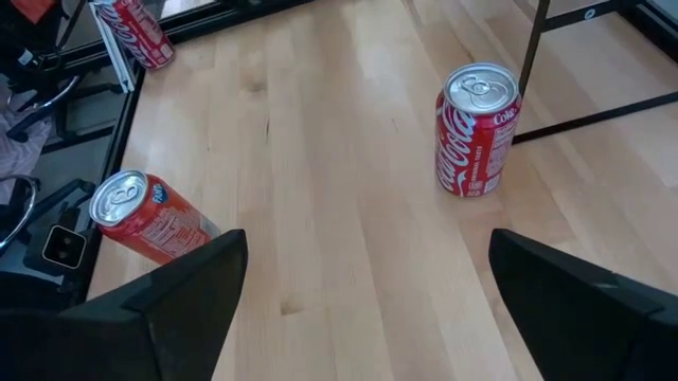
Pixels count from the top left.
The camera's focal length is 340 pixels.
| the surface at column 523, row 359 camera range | 270mm |
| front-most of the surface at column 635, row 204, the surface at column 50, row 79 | The surface at column 635, row 204 |
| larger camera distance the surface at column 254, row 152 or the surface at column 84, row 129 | The surface at column 84, row 129 |
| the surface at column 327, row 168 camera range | 413mm |
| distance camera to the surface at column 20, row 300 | 389mm |
